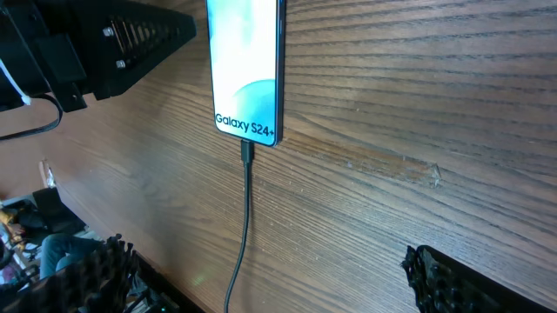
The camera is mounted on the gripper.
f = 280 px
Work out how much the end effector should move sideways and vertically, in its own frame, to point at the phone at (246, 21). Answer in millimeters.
left by 24, up by 75
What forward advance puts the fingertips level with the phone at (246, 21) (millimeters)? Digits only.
168
